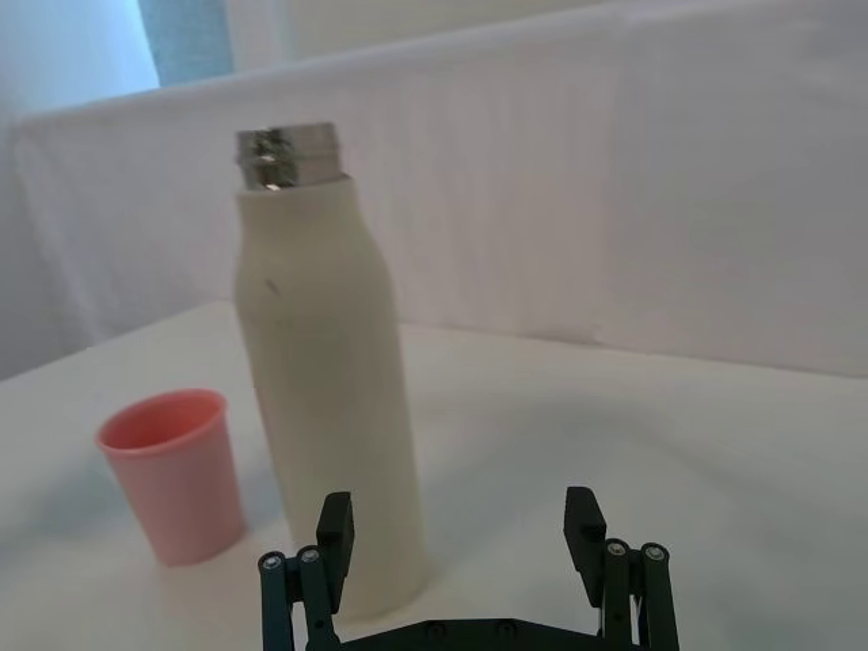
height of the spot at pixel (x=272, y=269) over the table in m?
Around 0.175m
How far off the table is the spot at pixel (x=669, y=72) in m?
Around 0.241m
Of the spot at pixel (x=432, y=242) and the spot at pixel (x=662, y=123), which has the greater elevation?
The spot at pixel (x=662, y=123)
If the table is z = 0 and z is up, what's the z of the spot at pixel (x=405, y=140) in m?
Around 0.209m
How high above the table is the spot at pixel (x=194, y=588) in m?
Around 0.000m
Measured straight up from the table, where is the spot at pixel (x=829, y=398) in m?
Around 0.000m
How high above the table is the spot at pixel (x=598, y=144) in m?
Around 0.192m
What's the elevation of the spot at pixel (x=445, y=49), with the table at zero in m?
Around 0.286m
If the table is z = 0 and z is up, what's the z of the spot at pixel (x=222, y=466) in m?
Around 0.053m
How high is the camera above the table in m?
Around 0.219m
